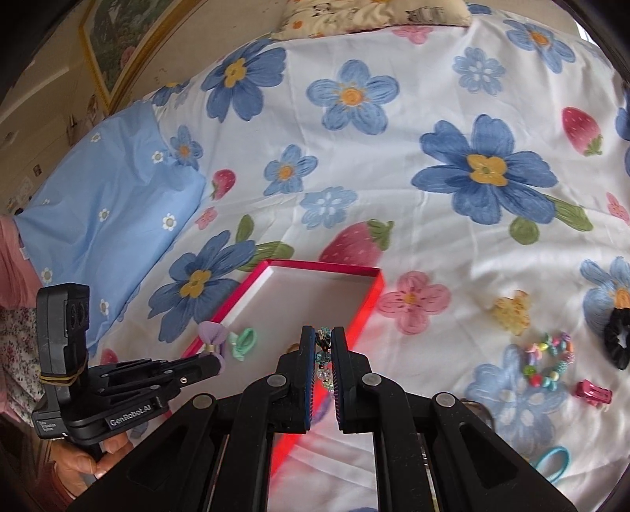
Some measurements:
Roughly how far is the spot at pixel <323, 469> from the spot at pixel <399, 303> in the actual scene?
approx 19.0 cm

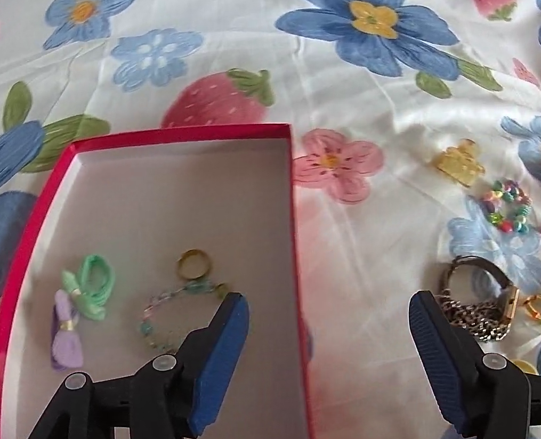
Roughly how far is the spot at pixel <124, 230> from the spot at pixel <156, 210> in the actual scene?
approx 3.0 cm

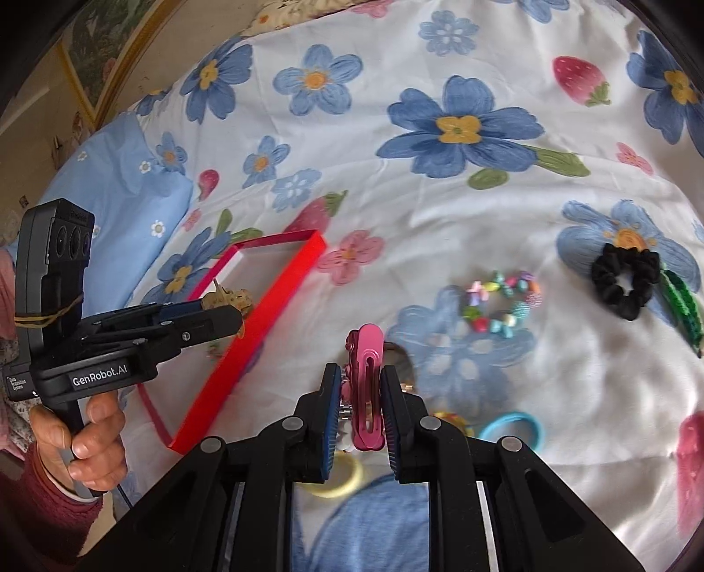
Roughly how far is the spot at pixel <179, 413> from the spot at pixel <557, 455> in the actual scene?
approx 34.8 cm

